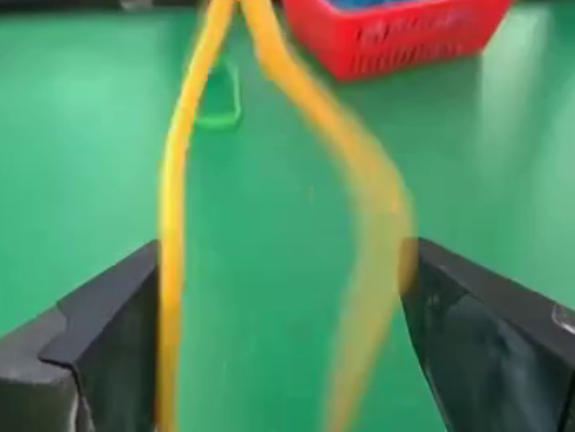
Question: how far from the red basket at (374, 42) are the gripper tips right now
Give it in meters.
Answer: I'd put it at 0.267 meters.

